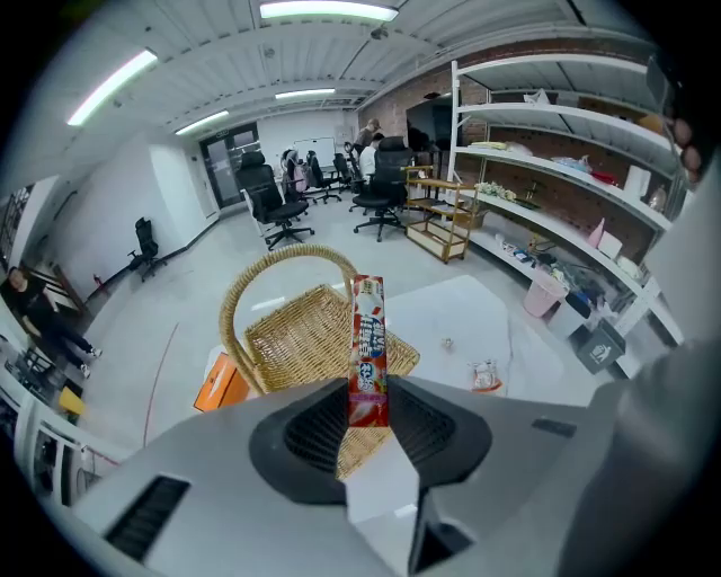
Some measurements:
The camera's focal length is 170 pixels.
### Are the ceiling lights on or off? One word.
On

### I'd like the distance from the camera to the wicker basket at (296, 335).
around 24.3 centimetres

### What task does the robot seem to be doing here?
It looks like a pick-and-place task, probably moving a snack packet into or out of the wicker basket.

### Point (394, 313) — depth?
around 51.4 centimetres

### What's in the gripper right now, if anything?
It's holding a narrow, mostly red printed packet upright between its jaws.

